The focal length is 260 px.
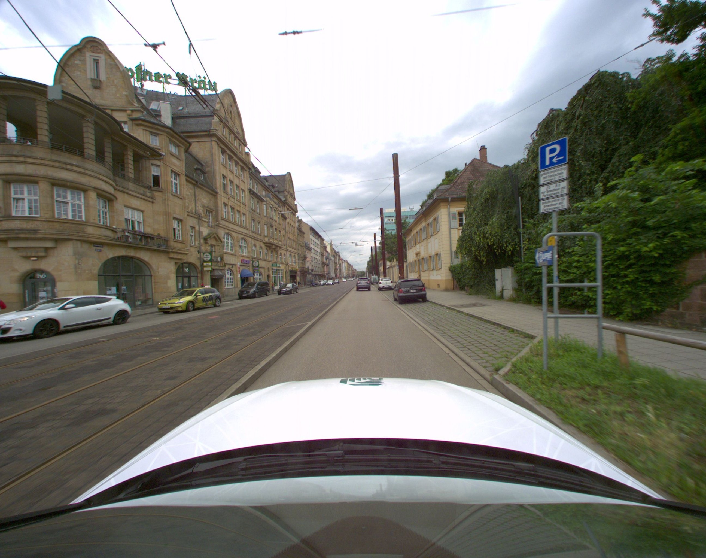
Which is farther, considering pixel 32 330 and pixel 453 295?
pixel 453 295

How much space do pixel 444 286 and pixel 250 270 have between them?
28.8 meters

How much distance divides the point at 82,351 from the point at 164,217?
19.5 metres

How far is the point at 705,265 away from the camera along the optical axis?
518 cm

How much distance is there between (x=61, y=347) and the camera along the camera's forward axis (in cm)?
665

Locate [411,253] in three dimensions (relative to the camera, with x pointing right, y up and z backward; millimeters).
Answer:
(7308, 3210, -36317)

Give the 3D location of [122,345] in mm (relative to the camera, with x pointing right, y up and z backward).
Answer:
(-5896, -1684, -6614)

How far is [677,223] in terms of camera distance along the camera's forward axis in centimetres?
569

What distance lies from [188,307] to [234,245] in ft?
67.4

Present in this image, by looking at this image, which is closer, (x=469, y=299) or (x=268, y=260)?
(x=469, y=299)

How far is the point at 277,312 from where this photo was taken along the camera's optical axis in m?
12.0

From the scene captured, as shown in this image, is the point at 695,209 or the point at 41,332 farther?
the point at 41,332

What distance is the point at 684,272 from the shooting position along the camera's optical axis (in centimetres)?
556

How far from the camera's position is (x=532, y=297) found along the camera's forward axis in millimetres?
10224

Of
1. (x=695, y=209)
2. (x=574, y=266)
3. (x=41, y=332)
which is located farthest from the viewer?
(x=41, y=332)

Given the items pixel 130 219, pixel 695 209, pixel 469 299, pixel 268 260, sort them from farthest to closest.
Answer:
pixel 268 260, pixel 130 219, pixel 469 299, pixel 695 209

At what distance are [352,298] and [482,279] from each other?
9422mm

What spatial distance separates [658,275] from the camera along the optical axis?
586cm

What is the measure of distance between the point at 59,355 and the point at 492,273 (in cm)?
1571

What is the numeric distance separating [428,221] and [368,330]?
811 inches

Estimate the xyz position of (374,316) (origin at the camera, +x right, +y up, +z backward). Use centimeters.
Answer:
(66, -153, -1055)

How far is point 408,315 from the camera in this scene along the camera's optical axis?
10671 mm

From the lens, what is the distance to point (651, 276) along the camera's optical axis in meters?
5.86
